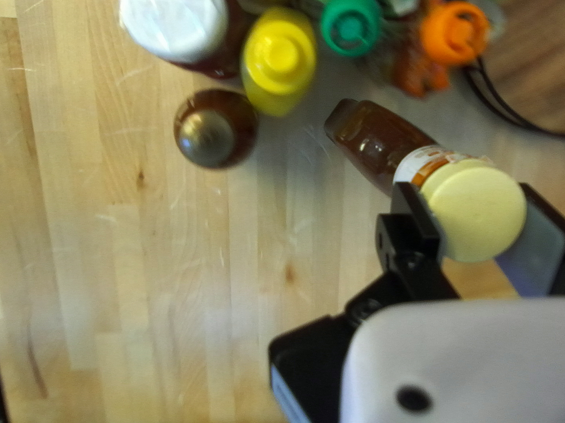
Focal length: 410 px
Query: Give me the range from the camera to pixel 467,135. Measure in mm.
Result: approximately 390 millimetres
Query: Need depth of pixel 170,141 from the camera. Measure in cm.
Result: approximately 38.2 centimetres
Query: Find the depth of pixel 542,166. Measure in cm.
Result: approximately 40.2 centimetres
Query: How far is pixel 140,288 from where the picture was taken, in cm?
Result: approximately 42.4 centimetres
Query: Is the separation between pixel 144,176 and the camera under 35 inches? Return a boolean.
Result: true
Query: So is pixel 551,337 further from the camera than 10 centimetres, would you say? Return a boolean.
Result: false
